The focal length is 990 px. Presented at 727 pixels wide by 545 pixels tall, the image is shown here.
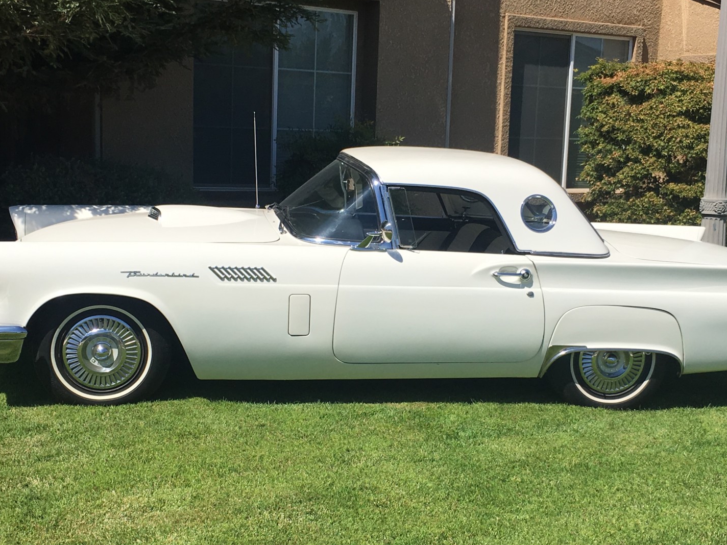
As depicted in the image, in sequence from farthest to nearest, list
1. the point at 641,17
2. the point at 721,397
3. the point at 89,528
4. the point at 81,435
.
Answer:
the point at 641,17, the point at 721,397, the point at 81,435, the point at 89,528

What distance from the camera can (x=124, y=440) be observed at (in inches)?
191

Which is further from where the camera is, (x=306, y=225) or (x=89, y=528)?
(x=306, y=225)

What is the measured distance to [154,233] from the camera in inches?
216

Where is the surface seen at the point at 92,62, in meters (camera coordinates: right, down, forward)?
(-2.29, -1.77, 8.53)

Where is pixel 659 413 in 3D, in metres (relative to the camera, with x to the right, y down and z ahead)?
(1.72, 0.82, 5.73)

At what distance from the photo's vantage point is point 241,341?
5272mm

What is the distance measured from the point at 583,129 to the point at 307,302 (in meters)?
7.33

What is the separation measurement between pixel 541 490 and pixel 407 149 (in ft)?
8.39

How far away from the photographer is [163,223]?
5913mm

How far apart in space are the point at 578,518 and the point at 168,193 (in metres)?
5.79

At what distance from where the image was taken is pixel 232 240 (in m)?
5.41

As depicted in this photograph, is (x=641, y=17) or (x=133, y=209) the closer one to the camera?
(x=133, y=209)

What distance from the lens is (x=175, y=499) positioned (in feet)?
13.7

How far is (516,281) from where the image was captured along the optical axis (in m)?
5.48

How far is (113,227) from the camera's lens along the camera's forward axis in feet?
18.3

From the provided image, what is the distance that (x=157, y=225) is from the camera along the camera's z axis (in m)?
5.75

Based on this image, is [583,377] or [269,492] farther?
[583,377]

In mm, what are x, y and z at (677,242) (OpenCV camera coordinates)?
(2055, -195, 6483)

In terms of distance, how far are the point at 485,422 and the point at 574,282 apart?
0.93m

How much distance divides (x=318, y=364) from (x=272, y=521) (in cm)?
144

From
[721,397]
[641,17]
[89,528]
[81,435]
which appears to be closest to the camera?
[89,528]

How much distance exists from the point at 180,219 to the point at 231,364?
4.02ft
